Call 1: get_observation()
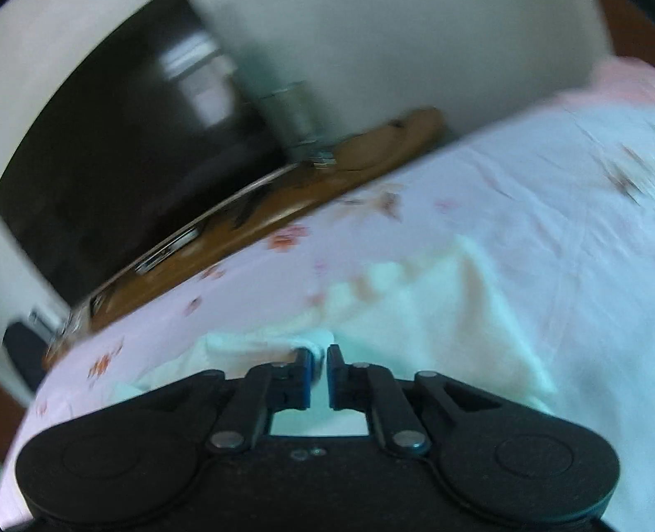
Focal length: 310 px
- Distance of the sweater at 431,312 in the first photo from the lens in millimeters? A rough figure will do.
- Roughly 219mm
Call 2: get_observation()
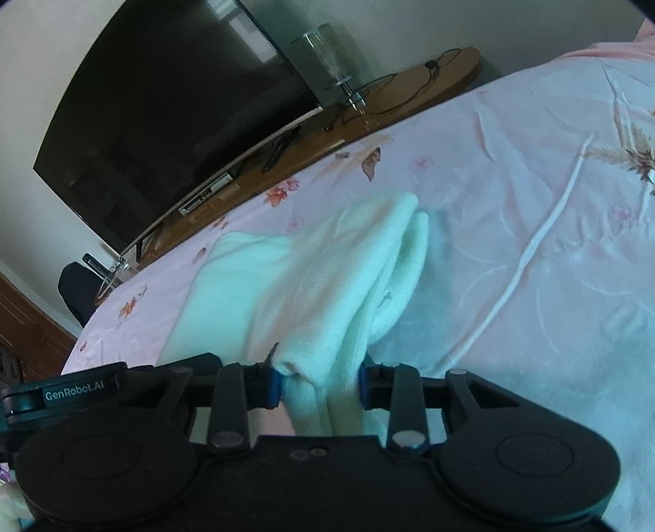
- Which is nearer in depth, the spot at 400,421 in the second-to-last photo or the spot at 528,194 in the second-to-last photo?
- The spot at 400,421 in the second-to-last photo
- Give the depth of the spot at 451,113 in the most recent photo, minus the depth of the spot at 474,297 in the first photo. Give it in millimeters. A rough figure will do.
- 114mm
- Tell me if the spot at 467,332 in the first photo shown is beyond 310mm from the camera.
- No
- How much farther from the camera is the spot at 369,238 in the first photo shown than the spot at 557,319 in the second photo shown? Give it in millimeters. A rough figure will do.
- 215mm
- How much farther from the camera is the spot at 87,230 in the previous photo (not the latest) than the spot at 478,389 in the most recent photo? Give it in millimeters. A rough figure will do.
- 789mm
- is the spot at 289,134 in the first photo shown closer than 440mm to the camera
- No
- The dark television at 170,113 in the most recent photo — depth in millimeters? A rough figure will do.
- Roughly 802mm
